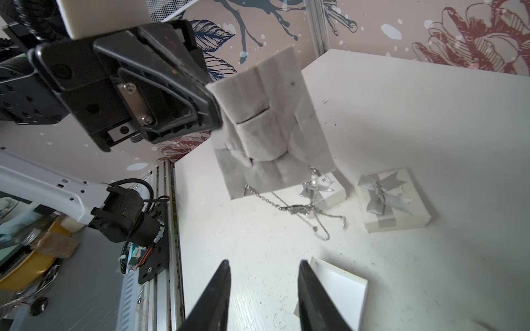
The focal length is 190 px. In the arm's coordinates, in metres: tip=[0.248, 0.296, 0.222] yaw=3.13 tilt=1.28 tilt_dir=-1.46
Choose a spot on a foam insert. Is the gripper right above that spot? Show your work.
Foam insert: at (267, 129)
Where the gripper would land: (327, 328)
Error right in the image: about 0.018 m, ignoring height (the point only appears left of the landing spot because of the viewpoint)
Error up in the image: about 0.046 m
Image right, in the arm's axes = (cos(yaw), sin(yaw)) = (cos(3.13), sin(3.13)) = (-1.000, 0.012)
Image up, in the arm's axes = (-sin(yaw), cos(yaw)) = (-0.012, -1.000)
Move = error right * image right + error up * image up = 0.018 * (-1.000, 0.012) + 0.046 * (-0.012, -1.000) = (-0.019, -0.046) m
Goal = tip + move = (0.248, 0.296) + (-0.019, -0.046) = (0.229, 0.250) m
Distance to move = sqrt((-0.019)^2 + (-0.046)^2) = 0.050 m
Lined up (within 0.02 m)? 0.050 >= 0.02, so no
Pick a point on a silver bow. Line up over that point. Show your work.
Silver bow: at (392, 200)
Where the gripper would land: (327, 328)
Error right in the image: about 0.121 m
Error up in the image: about 0.117 m
Image right, in the arm's axes = (cos(yaw), sin(yaw)) = (cos(3.13), sin(3.13)) = (-1.000, 0.012)
Image up, in the arm's axes = (-sin(yaw), cos(yaw)) = (-0.012, -1.000)
Move = error right * image right + error up * image up = 0.121 * (-1.000, 0.012) + 0.117 * (-0.012, -1.000) = (-0.122, -0.116) m
Goal = tip + move = (0.248, 0.296) + (-0.122, -0.116) = (0.126, 0.180) m
Distance to move = sqrt((-0.122)^2 + (-0.116)^2) = 0.168 m
Lined up before the move (within 0.02 m)? 0.168 >= 0.02, so no
